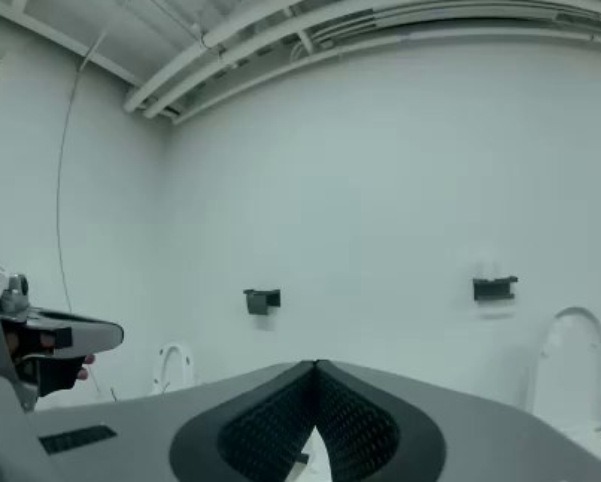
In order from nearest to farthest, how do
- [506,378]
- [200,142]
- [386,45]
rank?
[506,378]
[386,45]
[200,142]

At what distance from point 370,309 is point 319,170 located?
749 mm

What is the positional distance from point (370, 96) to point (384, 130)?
0.798 feet

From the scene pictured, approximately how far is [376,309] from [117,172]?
1966mm

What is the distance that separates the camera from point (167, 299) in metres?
1.596

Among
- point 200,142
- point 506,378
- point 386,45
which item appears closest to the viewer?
point 506,378

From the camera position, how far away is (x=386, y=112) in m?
1.041

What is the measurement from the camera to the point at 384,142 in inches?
40.67

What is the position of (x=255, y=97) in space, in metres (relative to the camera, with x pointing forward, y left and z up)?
(1.448, 0.327, 1.009)

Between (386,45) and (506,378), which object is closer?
(506,378)

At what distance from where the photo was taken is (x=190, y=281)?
1502mm

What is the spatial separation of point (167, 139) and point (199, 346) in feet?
5.874

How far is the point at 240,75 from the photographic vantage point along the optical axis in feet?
5.109

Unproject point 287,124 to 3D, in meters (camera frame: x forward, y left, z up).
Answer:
(1.297, 0.089, 0.708)

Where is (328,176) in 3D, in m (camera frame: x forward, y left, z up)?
(1.141, -0.144, 0.334)

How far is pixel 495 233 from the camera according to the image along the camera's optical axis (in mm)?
775

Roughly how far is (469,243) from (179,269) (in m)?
1.787

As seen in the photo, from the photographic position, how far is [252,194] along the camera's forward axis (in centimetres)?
133.9

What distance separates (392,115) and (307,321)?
115.2 centimetres

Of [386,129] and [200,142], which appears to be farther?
[200,142]

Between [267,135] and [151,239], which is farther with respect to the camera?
[151,239]

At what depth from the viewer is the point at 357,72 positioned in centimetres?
113.9

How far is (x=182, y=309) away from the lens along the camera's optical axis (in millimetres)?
1513
